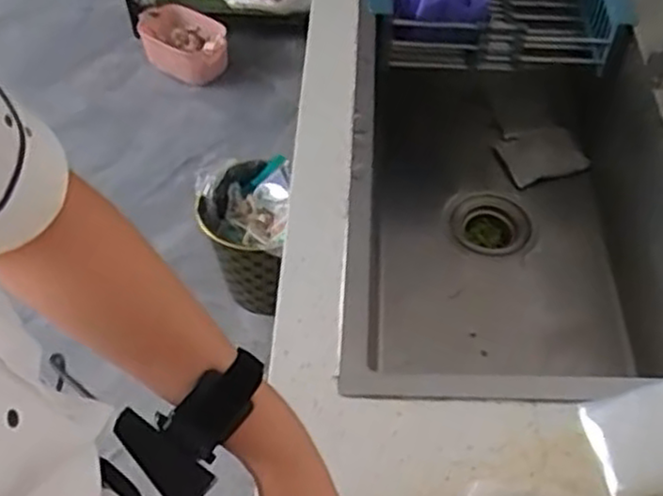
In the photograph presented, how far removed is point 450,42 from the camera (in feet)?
3.20

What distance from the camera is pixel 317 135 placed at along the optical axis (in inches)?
31.70

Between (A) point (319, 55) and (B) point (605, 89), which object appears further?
(B) point (605, 89)

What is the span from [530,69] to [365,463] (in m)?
0.70

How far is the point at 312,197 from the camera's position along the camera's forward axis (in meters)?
0.74

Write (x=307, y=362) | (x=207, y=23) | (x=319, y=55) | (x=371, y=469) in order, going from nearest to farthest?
(x=371, y=469) < (x=307, y=362) < (x=319, y=55) < (x=207, y=23)

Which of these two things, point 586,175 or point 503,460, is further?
point 586,175

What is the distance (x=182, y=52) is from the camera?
1.95 meters

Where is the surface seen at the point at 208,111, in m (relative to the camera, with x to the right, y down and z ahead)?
(-0.319, -0.356, 1.968)

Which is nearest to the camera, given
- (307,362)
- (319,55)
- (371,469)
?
(371,469)

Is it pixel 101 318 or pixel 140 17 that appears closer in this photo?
pixel 101 318

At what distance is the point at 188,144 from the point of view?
192.7 centimetres

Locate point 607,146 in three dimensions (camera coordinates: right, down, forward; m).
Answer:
(0.404, -0.150, 1.041)

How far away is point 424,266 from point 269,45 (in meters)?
1.31

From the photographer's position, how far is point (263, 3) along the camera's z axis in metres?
2.06

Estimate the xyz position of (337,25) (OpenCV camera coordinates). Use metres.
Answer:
(0.008, -0.275, 0.924)

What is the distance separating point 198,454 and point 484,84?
851 mm

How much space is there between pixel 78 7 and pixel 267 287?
51.13 inches

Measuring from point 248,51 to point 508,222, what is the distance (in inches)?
51.44

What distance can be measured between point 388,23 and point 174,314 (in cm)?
65.6

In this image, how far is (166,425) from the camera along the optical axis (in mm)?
444

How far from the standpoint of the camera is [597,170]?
103.4 centimetres

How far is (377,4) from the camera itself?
3.161ft
